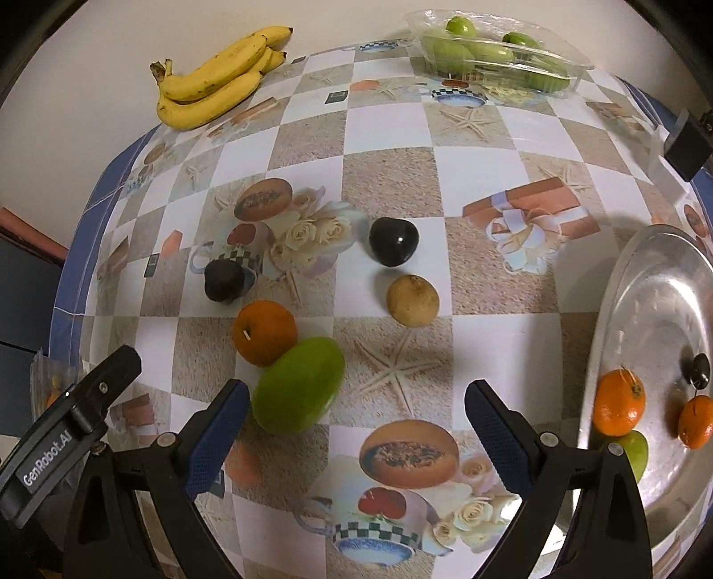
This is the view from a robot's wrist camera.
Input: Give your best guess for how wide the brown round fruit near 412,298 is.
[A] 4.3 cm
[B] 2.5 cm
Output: [B]
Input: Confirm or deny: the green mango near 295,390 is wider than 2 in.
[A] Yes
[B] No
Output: [B]
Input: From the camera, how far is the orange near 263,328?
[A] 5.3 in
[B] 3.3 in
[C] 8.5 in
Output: [A]
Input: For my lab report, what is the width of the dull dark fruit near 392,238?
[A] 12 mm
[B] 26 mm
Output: [B]
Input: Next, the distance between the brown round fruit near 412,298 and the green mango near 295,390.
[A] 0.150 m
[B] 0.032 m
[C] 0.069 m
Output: [C]
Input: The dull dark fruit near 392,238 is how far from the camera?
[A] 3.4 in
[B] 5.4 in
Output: [B]
